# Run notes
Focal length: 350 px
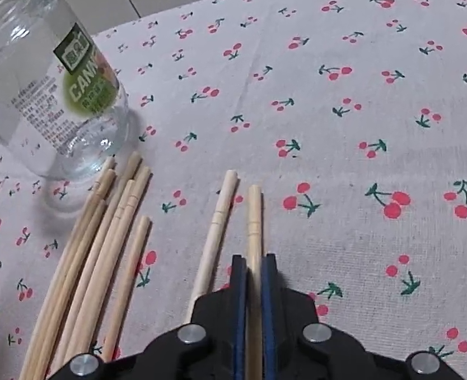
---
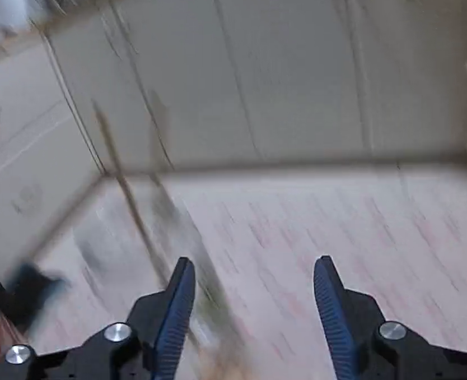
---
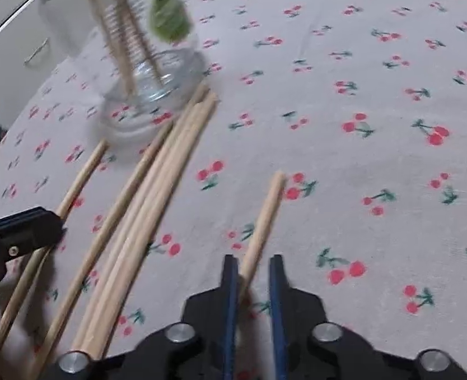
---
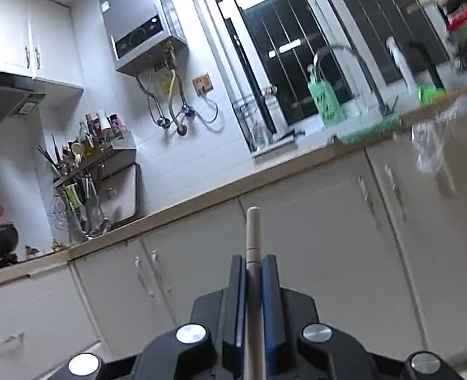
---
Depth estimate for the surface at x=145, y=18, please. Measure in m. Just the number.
1.497

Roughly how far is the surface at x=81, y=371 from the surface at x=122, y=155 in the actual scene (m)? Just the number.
1.727

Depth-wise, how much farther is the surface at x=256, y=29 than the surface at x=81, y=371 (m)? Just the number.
1.575

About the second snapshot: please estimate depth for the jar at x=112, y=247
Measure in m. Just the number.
0.390

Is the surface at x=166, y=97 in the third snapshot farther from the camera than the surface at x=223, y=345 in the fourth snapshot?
Yes.

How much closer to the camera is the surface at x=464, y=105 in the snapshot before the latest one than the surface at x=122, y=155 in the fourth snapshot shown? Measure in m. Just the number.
1.549

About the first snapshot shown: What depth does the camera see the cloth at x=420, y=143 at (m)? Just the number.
0.134

